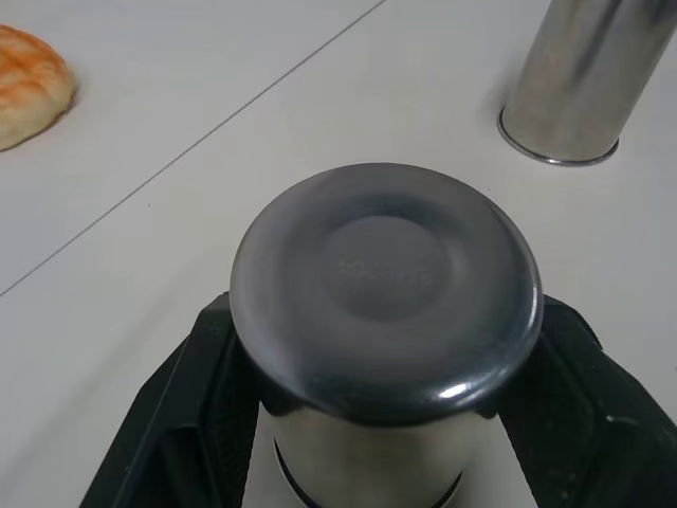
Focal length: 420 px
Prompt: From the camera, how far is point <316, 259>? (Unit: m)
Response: 0.067 m, roughly.

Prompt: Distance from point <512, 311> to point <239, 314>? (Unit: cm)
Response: They're about 4.1 cm apart.

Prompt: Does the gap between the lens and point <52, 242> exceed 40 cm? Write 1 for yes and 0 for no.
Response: 0

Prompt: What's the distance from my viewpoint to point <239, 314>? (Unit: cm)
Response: Roughly 6.3 cm from the viewpoint.

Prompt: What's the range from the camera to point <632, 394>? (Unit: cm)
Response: The camera is 5.9 cm from point <632, 394>.

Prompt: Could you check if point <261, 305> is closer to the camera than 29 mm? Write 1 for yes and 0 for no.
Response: 0

